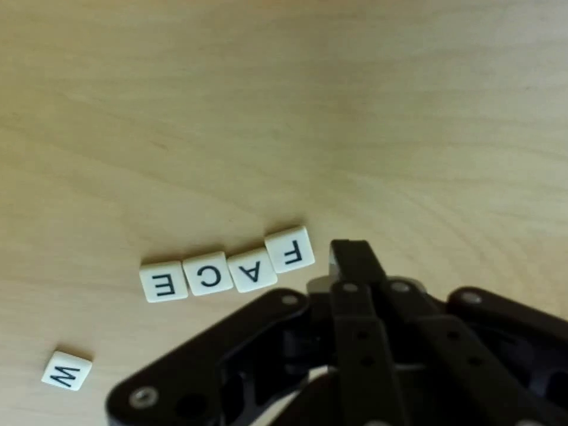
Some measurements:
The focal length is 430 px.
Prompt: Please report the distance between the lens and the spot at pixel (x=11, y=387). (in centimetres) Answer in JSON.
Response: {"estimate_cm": 21.1}

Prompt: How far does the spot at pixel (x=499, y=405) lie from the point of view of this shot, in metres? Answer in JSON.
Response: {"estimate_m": 0.075}

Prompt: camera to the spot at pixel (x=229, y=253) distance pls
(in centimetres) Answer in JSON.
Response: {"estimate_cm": 19.0}

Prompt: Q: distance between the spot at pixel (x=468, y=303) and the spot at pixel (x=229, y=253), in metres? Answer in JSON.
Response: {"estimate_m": 0.103}

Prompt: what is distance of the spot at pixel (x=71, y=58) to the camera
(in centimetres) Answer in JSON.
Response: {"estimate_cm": 14.7}

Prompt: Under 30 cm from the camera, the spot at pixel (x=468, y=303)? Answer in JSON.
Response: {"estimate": true}

